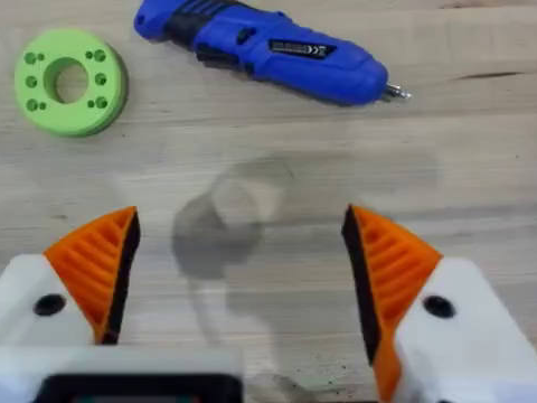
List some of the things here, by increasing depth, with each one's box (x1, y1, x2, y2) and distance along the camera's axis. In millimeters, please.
blue electric screwdriver: [134, 0, 411, 105], 317 mm
green plastic ring: [15, 29, 128, 137], 342 mm

